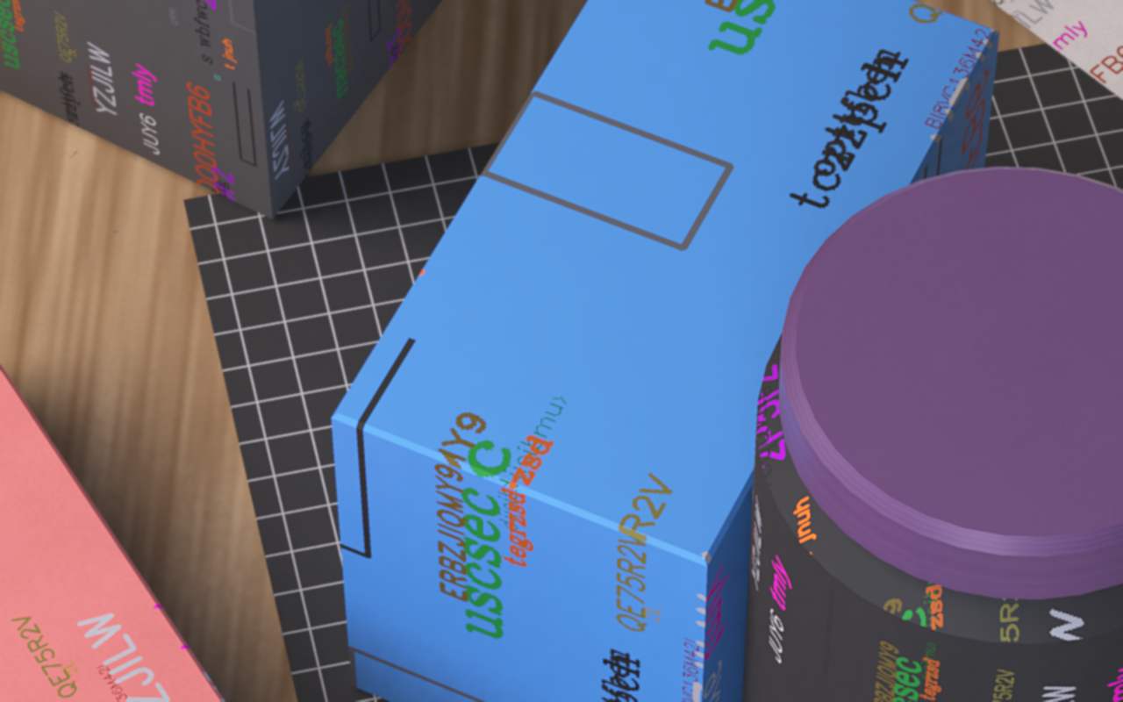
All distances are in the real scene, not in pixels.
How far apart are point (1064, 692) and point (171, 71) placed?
0.230 metres

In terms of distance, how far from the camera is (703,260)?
0.750m

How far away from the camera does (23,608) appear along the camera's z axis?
762 mm

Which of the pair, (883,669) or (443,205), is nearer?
(883,669)

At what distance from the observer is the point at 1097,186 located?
2.279 ft

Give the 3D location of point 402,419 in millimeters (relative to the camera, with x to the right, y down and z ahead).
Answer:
(-25, 11, 733)

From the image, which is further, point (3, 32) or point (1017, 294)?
point (3, 32)

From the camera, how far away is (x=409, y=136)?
0.868 meters

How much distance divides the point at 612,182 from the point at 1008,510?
0.400 ft

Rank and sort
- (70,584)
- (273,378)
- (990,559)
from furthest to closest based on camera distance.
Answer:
1. (273,378)
2. (70,584)
3. (990,559)

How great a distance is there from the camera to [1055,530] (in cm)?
66.0

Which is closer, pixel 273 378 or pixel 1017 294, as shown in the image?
pixel 1017 294

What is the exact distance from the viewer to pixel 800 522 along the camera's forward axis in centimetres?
68.3

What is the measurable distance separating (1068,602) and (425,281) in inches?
5.08

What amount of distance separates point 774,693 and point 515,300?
75mm

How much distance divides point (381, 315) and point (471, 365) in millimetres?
107

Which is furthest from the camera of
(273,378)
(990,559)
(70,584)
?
(273,378)

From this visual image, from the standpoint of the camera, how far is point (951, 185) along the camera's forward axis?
0.695 meters

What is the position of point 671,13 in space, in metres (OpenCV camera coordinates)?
(0.018, -0.055, 0.779)

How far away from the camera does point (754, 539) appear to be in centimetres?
71.2

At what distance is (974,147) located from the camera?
793mm

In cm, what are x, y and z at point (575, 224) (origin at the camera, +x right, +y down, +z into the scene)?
(0.2, -2.0, 75.4)

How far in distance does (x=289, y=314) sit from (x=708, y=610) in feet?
0.467
